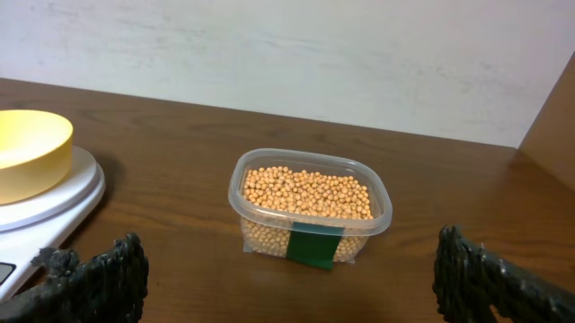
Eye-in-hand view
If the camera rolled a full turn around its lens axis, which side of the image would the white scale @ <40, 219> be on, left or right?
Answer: left
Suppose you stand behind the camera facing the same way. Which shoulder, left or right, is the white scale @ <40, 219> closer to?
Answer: left
